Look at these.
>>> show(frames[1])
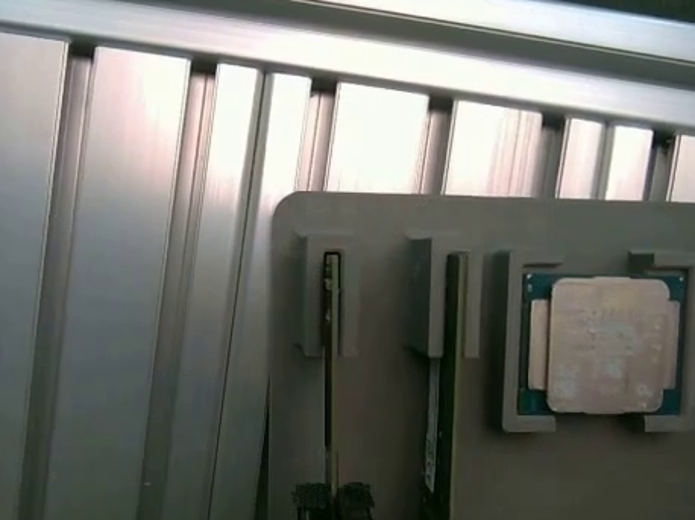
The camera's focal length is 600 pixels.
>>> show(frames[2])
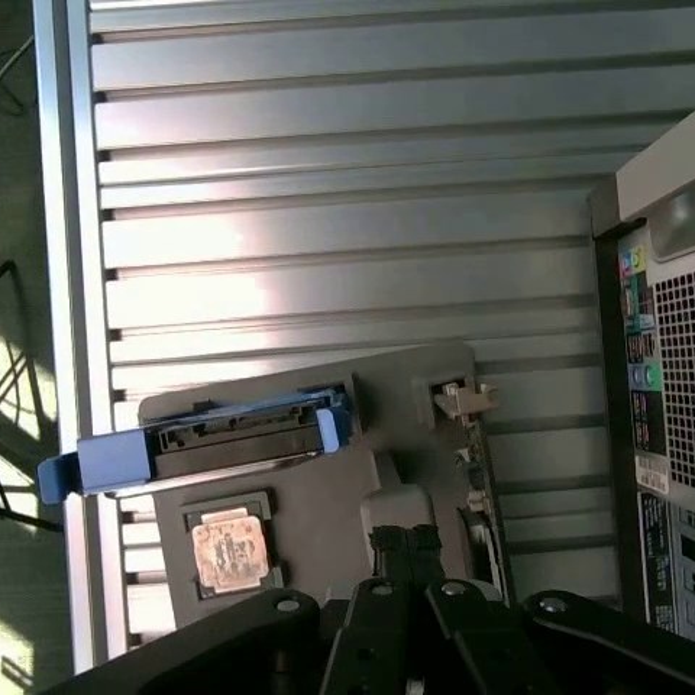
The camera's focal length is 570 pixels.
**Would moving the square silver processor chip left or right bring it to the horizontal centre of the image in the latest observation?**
right

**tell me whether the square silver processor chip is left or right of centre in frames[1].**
right

